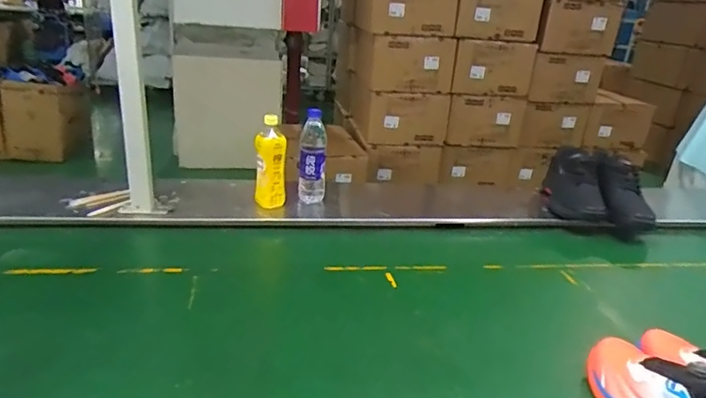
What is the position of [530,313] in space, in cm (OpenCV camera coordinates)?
(34.3, 22.1, 96.6)

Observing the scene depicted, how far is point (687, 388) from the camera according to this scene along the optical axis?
60.7cm

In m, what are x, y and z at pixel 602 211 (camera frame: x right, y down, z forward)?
(0.629, 0.031, 1.259)

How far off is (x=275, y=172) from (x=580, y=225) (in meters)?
0.80

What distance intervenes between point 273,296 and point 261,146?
1.125 feet

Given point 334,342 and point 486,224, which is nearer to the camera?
point 334,342

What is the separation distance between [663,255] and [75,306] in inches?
65.16

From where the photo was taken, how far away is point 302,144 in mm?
1225

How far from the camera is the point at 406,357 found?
0.77 meters

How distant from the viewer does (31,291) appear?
833 mm

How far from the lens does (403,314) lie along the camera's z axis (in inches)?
33.40

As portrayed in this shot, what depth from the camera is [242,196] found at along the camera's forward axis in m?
1.30

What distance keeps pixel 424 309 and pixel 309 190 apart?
485mm

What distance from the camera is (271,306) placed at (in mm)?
1083

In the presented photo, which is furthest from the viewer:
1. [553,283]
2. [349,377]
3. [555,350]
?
[553,283]

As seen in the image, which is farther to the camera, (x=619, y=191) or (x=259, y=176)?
(x=619, y=191)

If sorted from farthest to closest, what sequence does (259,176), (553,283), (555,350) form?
(259,176) → (553,283) → (555,350)

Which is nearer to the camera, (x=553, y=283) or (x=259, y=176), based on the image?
(x=553, y=283)

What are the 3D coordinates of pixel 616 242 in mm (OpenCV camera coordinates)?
(698, 116, 1325)

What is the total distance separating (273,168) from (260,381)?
0.59 meters

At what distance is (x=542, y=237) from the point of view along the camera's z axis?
128.4 centimetres

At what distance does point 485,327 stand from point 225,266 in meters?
0.53

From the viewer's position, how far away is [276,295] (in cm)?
109.5
